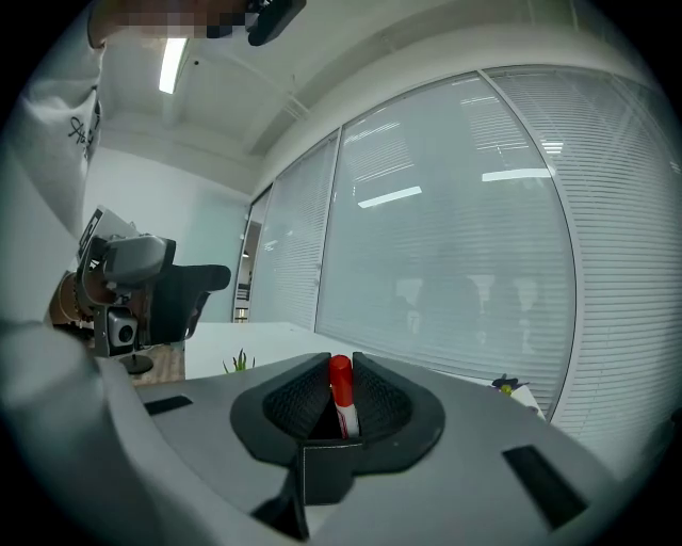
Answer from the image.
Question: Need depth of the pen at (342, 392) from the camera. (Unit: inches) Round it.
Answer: 4

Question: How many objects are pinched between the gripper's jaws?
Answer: There is one object between the jaws.

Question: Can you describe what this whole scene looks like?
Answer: This is a fisheye view of a bright, office-like room, with a gripper in the foreground holding a marker with a red end. Behind it are a white table surface, some bits of greenery and a large glass partition with blinds. On the left are a dark chair, some grey and black equipment, and part of a person in white clothing.

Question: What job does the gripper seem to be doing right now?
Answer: Holding or moving a marker.

